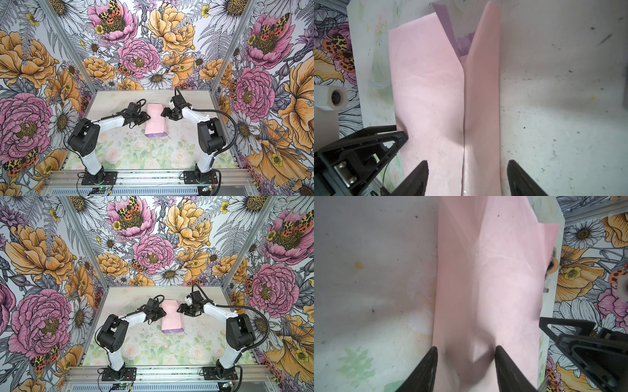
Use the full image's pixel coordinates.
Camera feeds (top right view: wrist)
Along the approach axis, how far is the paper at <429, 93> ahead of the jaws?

Still 4.6 centimeters.

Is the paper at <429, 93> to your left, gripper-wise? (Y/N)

Y

